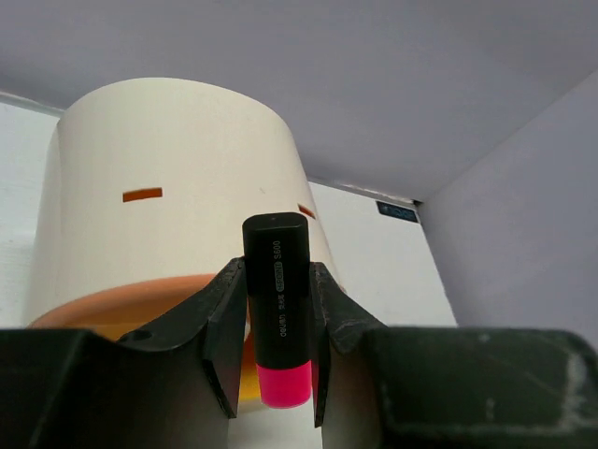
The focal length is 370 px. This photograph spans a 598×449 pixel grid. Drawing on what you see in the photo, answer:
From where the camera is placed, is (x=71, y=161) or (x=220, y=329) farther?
(x=71, y=161)

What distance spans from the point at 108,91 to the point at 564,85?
68.1 cm

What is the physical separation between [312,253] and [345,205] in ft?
1.477

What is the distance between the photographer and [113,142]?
0.775 feet

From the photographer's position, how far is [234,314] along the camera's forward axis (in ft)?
0.367

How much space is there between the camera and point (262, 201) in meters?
0.240

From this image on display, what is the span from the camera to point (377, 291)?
60.6 cm

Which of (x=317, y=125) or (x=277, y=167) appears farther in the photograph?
(x=317, y=125)

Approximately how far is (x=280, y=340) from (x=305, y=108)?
483 mm

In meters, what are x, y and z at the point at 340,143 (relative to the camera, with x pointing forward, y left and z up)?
(0.646, -0.086, 0.149)

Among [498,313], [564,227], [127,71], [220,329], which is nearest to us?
[220,329]

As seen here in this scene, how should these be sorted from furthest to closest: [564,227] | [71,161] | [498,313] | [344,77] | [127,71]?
[498,313] > [564,227] > [344,77] > [127,71] > [71,161]

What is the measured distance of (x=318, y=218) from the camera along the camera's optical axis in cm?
29.2

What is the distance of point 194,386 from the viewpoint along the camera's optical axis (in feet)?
0.228

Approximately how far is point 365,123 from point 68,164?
0.478m

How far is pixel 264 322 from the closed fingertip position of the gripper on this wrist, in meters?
0.023

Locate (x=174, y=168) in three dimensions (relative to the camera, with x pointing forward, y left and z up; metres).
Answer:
(0.226, 0.073, 0.036)

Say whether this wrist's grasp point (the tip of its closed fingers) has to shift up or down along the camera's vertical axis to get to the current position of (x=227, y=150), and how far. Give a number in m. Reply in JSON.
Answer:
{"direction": "up", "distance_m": 0.070}

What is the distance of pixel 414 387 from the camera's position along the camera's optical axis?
0.033 m

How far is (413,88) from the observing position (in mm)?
565

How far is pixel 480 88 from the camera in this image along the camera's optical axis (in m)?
0.580

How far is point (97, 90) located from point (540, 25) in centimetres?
56.8

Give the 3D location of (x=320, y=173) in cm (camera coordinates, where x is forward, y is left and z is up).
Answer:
(70.6, -5.6, 10.5)

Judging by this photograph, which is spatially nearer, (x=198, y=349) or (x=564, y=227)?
(x=198, y=349)

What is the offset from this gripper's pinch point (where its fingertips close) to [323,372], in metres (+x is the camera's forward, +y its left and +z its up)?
(-0.068, -0.012, -0.015)

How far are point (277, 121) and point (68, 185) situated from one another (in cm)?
16.6

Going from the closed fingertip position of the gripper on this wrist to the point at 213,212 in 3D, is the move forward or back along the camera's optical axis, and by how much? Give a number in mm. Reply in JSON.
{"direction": "forward", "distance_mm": 67}
